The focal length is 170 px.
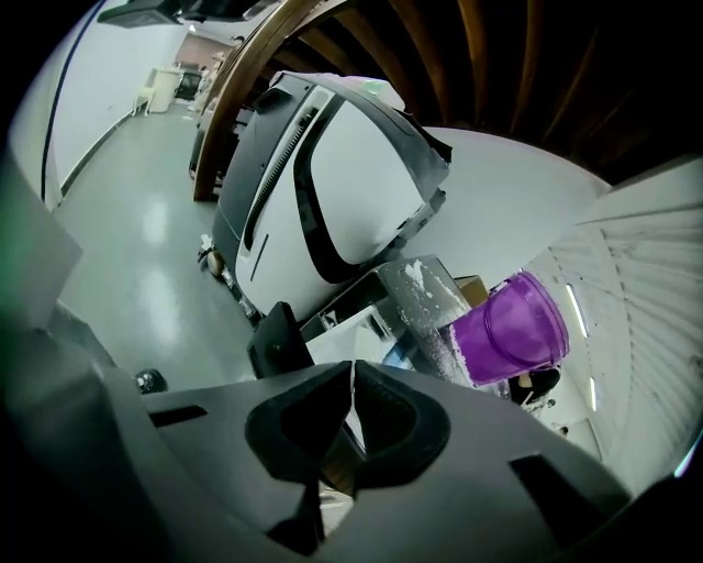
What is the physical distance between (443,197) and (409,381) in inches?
49.98

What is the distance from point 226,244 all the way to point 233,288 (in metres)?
0.264

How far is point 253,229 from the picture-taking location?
50.6 centimetres

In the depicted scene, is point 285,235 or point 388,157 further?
point 285,235

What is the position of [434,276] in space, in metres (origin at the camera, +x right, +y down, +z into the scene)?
(0.208, -0.010, 0.406)

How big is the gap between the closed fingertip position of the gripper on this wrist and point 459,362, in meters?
0.227

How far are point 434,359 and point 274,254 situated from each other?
52.4cm

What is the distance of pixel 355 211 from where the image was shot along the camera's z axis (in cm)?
39.7

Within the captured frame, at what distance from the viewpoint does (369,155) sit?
30.9cm

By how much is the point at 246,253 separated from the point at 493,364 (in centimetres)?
77.2

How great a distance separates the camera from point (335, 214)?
0.404 meters

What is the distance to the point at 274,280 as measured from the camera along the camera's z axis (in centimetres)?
57.5

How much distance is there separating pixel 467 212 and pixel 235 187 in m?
1.664

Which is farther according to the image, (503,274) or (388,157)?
(503,274)

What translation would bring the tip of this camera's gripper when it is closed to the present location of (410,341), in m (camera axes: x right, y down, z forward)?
(0.080, 0.026, 0.095)

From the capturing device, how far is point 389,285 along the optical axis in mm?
218

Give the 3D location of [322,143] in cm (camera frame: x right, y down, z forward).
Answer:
(-7.5, -32.2, 32.2)

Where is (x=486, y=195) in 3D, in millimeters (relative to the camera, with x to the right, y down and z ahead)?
(1138, -735, 1114)

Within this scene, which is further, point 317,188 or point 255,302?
point 255,302

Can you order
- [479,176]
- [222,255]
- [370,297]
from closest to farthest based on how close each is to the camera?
[370,297], [222,255], [479,176]

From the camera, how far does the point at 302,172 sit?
368mm

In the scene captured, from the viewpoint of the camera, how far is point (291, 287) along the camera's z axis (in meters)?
0.569

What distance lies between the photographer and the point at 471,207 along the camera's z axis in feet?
4.005

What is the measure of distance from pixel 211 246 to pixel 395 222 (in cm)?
103.8

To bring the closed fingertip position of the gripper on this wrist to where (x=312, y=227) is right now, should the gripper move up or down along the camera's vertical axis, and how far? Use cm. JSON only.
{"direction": "up", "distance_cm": 19.7}

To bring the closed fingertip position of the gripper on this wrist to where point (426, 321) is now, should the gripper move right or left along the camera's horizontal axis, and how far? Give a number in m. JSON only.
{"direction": "right", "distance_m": 0.113}

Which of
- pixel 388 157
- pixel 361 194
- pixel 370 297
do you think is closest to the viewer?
pixel 370 297
